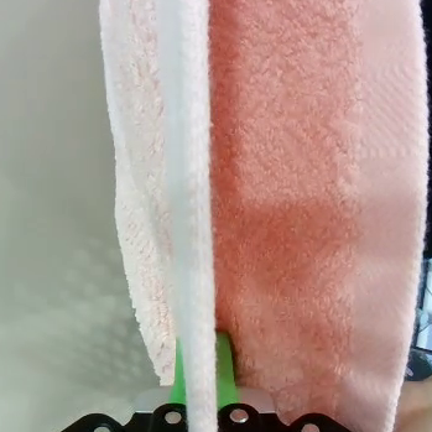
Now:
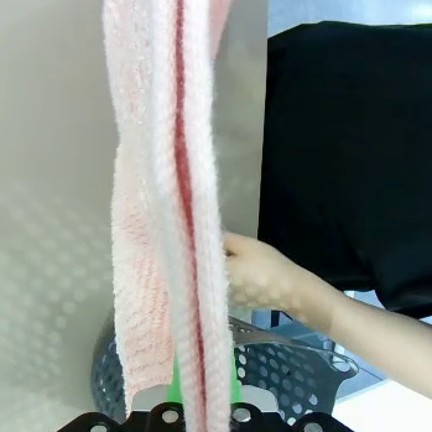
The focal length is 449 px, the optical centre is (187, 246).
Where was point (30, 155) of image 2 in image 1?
[105, 145]
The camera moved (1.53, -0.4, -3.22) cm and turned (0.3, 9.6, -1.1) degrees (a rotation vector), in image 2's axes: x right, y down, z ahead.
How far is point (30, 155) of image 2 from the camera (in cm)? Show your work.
In image 1: (105, 145)
Lens distortion: too large to triangulate
Depth ≈ 45.3 cm
